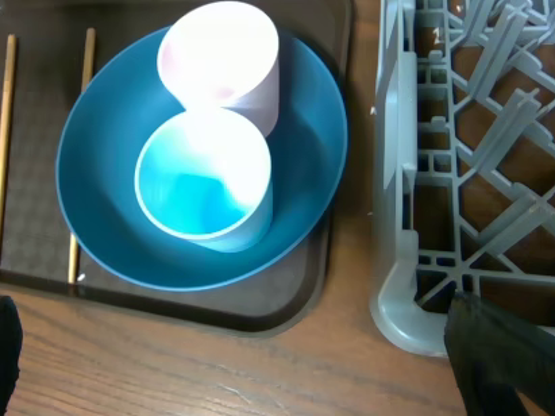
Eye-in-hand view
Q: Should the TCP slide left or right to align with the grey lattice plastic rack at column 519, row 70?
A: Right, that's it.
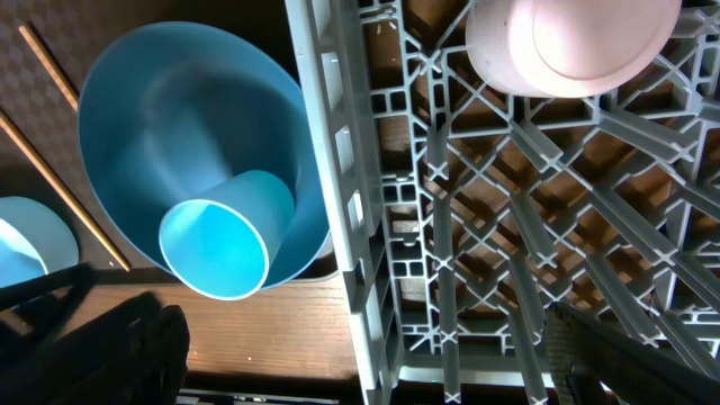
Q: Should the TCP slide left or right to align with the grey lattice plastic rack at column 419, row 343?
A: Right, that's it.
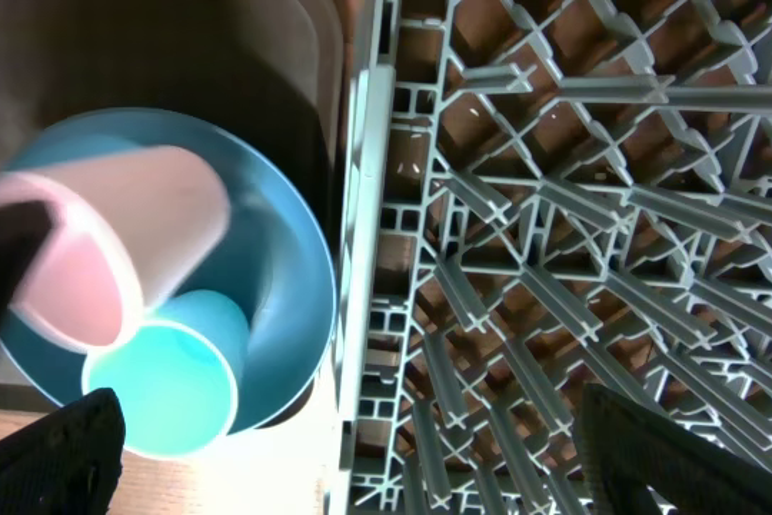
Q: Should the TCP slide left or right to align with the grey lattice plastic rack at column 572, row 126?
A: Right, that's it.
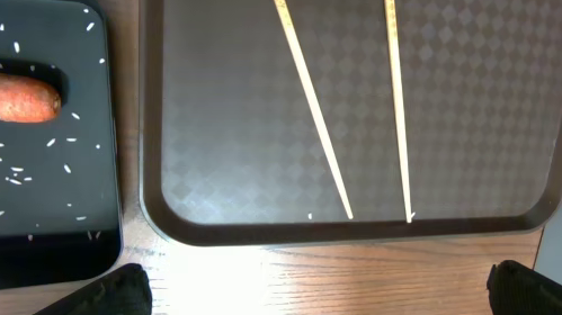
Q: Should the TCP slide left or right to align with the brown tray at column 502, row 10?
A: Right, that's it.
